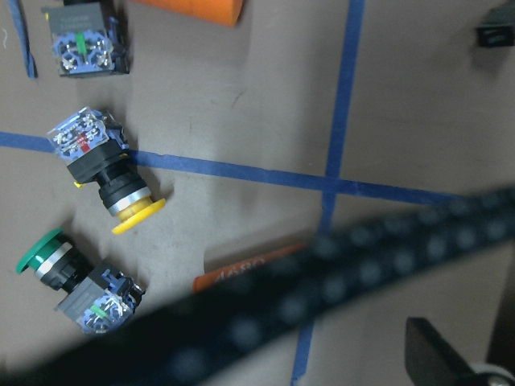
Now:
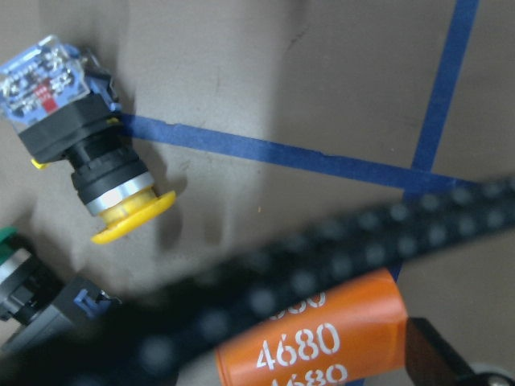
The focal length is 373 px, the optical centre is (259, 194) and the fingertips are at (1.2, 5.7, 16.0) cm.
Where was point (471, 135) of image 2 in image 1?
[362, 152]
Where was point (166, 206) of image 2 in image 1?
[159, 207]
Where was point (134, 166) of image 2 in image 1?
[138, 183]
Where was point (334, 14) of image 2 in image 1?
[262, 78]
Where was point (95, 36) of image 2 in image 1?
[111, 102]
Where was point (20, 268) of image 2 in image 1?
[66, 254]
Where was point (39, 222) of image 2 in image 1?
[77, 225]
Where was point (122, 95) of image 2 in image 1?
[129, 138]
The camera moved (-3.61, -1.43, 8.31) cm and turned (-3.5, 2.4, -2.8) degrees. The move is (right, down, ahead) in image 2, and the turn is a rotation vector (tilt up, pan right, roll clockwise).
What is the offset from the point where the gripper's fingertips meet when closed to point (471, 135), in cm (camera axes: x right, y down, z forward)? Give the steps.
Match in image 1: (362, 152)
Lens distortion: small
Corrected for the turn = (362, 152) rotated by (3.5, -2.4, 2.8) degrees = (349, 134)
Parallax in x = 349 - 471 = -122 px
Pixels from centre = 349 - 259 = 90 px
Depth = (focal length * move right - pixels from centre * move ahead) / parallax = (373 * (-3.61) - 90 * 8.31) / (-122) = (-1346.53 - 747.9) / (-122) = -2094.43 / (-122) = 17.2 cm
Right of the camera = (x - centre x) * depth / focal length = (471 - 259) * 17.2 / 373 = 9.8 cm
Down from the camera = (y - centre y) * depth / focal length = (135 - 194) * 17.2 / 373 = -2.7 cm
Offset = (right, down, depth) - fingertips = (9.8, -2.7, 17.2) - (1.2, 5.7, 16.0) = (8.6, -8.4, 1.2) cm
Would closing now pinch that exact spot? no
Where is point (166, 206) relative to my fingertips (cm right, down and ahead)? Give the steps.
Match in image 1: (159, 207)
Lens distortion: small
Corrected for the turn = (159, 207) rotated by (3.5, -2.4, 2.8) degrees = (142, 179)
Parallax in y = 179 - 206 = -27 px
Pixels from centre = 179 - 194 = -15 px
Depth = (focal length * move down - pixels from centre * move ahead) / parallax = (373 * (-1.43) - (-15) * 8.31) / (-27) = (-533.39 - (-124.65)) / (-27) = -408.74 / (-27) = 15.1 cm
Right of the camera = (x - centre x) * depth / focal length = (166 - 259) * 15.1 / 373 = -3.8 cm
Down from the camera = (y - centre y) * depth / focal length = (206 - 194) * 15.1 / 373 = 0.5 cm
Offset = (right, down, depth) - fingertips = (-3.8, 0.5, 15.1) - (1.2, 5.7, 16.0) = (-5.0, -5.2, -0.9) cm
Would closing now pinch that exact spot? no
